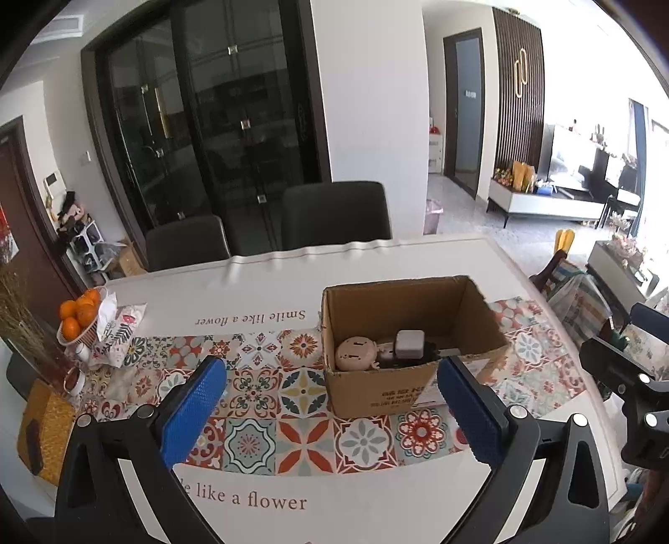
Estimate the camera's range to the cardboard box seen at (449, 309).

Roughly 413 mm.

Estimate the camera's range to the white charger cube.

Roughly 387 mm.

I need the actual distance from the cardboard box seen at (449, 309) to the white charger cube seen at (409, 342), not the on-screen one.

Roughly 99 mm.

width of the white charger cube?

Roughly 47 mm.

